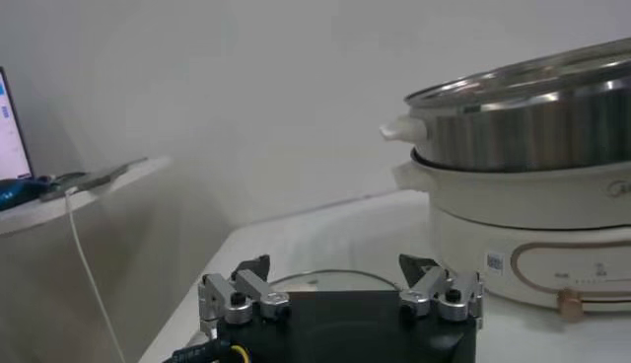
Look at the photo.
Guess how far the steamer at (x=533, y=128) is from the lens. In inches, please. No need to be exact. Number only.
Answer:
10
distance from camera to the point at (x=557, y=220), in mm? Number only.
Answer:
268
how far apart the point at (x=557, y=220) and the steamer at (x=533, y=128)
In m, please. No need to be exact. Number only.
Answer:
0.08
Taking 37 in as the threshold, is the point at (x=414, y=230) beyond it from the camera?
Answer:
no
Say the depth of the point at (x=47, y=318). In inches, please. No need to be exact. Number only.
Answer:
35
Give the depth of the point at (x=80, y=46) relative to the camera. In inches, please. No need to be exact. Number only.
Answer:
27
